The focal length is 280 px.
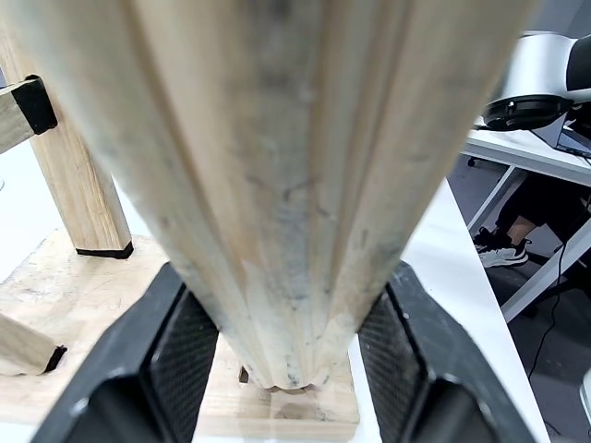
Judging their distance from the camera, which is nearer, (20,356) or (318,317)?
(318,317)

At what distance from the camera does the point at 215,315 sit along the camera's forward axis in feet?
0.233

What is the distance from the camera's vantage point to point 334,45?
30 millimetres

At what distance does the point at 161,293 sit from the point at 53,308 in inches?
7.11

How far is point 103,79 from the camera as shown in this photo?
0.033m

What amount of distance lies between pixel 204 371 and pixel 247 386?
0.093 meters

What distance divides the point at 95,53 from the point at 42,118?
175 mm

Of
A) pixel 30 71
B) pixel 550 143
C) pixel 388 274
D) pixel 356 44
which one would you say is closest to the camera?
pixel 356 44

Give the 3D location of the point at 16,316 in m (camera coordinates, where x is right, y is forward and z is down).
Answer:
(-0.190, 0.187, 0.054)

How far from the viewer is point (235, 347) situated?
89mm

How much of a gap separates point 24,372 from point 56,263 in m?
0.092

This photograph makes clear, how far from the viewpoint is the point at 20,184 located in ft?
0.986

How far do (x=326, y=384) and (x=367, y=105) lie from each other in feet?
0.512

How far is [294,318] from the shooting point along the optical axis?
67 mm

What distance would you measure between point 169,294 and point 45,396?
6.44 inches

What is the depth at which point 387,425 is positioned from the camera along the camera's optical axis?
6.5cm

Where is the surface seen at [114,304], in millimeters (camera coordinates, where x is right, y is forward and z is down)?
(-120, 186, 45)

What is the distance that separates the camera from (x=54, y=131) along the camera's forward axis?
16.5 cm

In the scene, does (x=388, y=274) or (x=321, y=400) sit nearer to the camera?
(x=388, y=274)

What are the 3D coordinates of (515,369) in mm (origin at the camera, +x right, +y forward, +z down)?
(184, 234, 111)

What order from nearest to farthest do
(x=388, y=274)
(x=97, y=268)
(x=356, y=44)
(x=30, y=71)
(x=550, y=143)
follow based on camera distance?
(x=356, y=44) < (x=388, y=274) < (x=30, y=71) < (x=97, y=268) < (x=550, y=143)

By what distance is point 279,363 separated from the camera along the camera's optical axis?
0.091m
